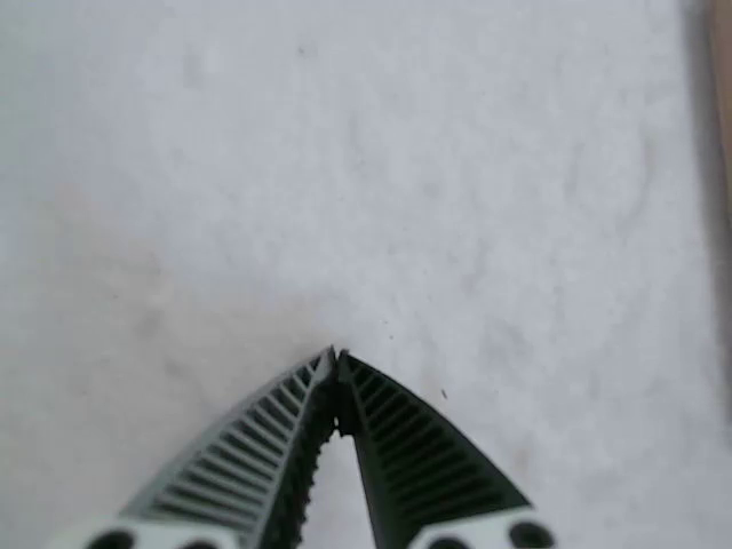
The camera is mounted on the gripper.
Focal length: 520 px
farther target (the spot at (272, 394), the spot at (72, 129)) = The spot at (72, 129).
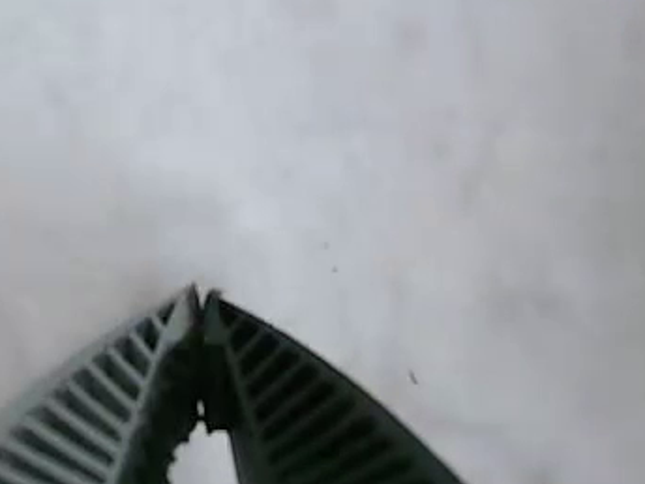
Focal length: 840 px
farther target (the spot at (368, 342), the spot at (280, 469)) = The spot at (368, 342).
